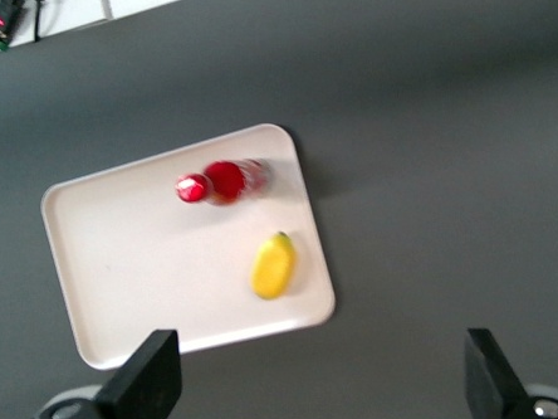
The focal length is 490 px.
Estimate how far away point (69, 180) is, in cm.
66.7
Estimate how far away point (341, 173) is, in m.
0.62
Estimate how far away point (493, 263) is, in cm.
59.9
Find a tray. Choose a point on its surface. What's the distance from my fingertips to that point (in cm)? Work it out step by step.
Where the fingertips would meet: at (317, 338), depth: about 15.5 cm
Tray: at (147, 262), depth: about 65.4 cm
Forward = object depth - fingertip depth = 65.4 - 15.5 = 49.9 cm
Right of the fingertips: about -26.1 cm
Down from the fingertips: about 6.9 cm
Total distance = sqrt(forward^2 + right^2 + down^2) = sqrt(49.9^2 + (-26.1)^2 + 6.9^2) = 56.7 cm
